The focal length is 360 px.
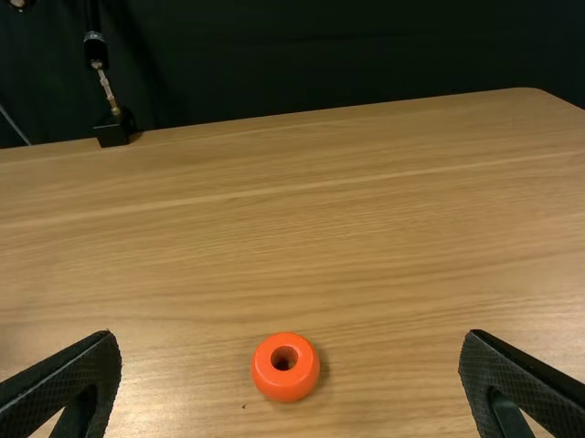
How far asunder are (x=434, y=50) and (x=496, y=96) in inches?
5.35

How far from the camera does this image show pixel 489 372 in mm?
80

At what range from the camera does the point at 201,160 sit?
493 millimetres

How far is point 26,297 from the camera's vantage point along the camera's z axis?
314mm

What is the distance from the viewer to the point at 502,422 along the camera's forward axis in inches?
3.09

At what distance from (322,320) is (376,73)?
529 millimetres

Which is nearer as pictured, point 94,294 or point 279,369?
point 279,369

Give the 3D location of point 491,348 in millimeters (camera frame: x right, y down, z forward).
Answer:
(47, 29, 80)

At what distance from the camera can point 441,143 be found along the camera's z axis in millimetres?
465

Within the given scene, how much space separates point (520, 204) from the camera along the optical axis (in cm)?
35.2

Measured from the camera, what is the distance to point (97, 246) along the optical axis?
363 millimetres

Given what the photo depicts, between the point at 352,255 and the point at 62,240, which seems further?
the point at 62,240

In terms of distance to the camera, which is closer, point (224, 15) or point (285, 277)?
point (285, 277)

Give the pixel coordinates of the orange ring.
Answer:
[284,384]

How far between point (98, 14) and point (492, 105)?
0.633 metres

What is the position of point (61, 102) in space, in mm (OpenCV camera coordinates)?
(-418, -220, 653)

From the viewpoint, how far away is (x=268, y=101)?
67.7 cm

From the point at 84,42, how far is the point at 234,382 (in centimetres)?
53.9
